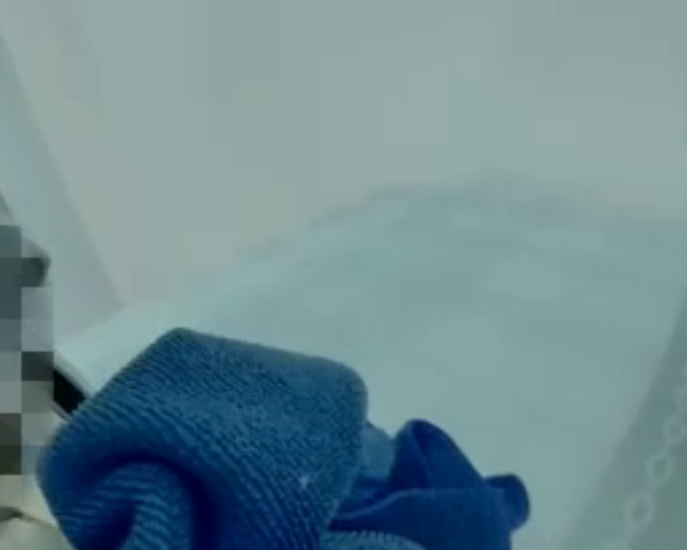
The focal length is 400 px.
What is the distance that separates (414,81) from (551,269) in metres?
0.360

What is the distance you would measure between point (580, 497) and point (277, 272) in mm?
317

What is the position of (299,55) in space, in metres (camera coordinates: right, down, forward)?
(-0.059, -0.369, 0.683)

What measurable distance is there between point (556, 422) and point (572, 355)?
5.9 cm

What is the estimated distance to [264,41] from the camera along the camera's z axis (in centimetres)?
71.4

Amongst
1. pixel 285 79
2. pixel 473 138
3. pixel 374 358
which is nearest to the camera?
pixel 374 358

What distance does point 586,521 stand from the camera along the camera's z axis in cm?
13.5

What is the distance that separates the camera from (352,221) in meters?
0.507

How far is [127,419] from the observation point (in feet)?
0.225

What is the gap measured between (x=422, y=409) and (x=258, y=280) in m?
0.234

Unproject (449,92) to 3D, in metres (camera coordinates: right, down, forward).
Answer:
(0.141, -0.238, 0.550)

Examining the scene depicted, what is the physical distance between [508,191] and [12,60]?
1963mm

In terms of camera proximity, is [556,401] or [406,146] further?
[406,146]

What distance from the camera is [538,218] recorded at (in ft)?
1.420

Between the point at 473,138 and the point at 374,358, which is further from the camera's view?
the point at 473,138

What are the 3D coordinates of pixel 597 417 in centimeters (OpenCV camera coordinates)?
(12.6, 6.0, 18.4)

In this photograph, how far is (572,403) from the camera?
0.636 ft

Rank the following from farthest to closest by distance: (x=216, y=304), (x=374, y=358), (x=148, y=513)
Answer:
(x=216, y=304)
(x=374, y=358)
(x=148, y=513)

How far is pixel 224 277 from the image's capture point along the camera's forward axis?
16.48 inches

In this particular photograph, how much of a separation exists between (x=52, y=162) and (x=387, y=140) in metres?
1.507

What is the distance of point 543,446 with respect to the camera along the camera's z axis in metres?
0.172

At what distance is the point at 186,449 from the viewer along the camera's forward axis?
68mm

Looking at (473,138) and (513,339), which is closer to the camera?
(513,339)
